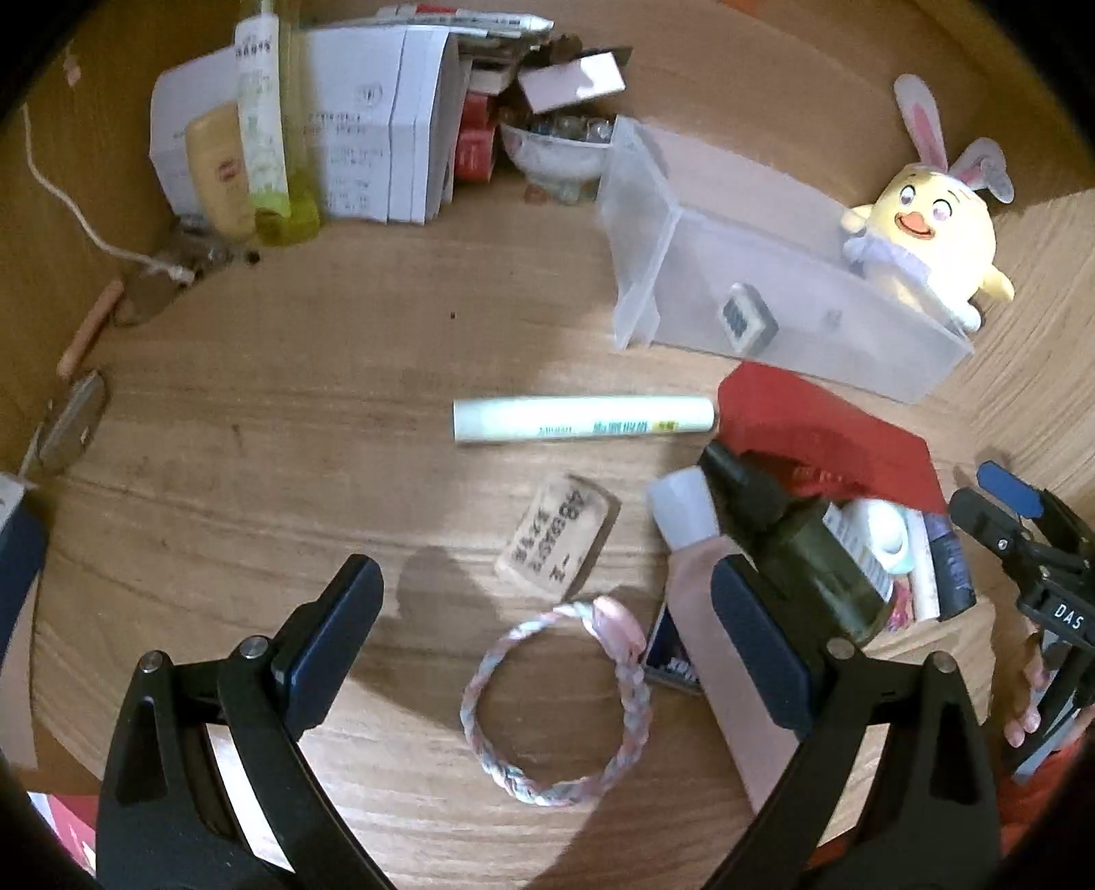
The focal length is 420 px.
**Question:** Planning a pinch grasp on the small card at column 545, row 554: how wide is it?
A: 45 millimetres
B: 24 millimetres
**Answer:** B: 24 millimetres

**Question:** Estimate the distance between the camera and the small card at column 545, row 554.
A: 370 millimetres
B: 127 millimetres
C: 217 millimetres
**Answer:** B: 127 millimetres

